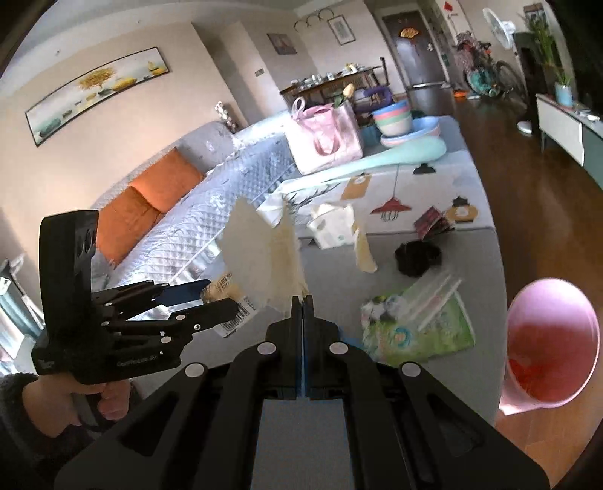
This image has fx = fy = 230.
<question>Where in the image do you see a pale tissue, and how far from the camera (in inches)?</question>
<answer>(260, 256), 5.8 inches</answer>
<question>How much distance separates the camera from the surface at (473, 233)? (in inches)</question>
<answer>10.6</answer>
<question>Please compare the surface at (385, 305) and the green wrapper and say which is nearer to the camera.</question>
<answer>green wrapper</answer>
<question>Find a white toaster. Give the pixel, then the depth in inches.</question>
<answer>not found</answer>
